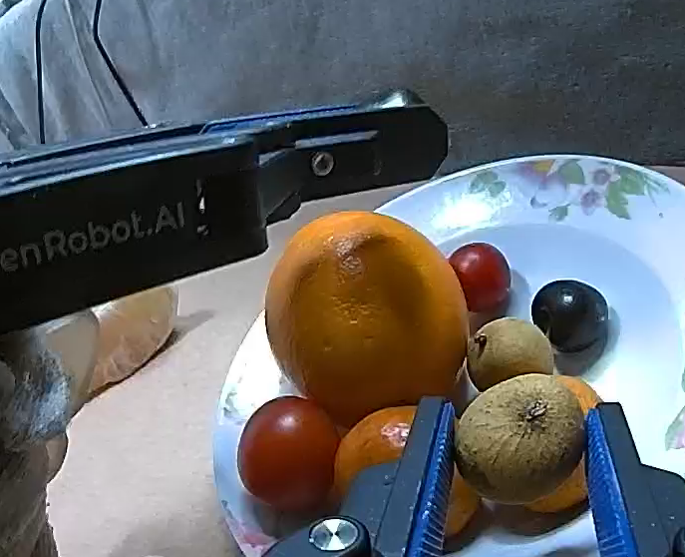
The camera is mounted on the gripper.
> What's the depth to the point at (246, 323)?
290 millimeters
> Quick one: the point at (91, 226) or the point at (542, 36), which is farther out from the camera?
the point at (542, 36)
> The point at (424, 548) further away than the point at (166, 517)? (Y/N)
N
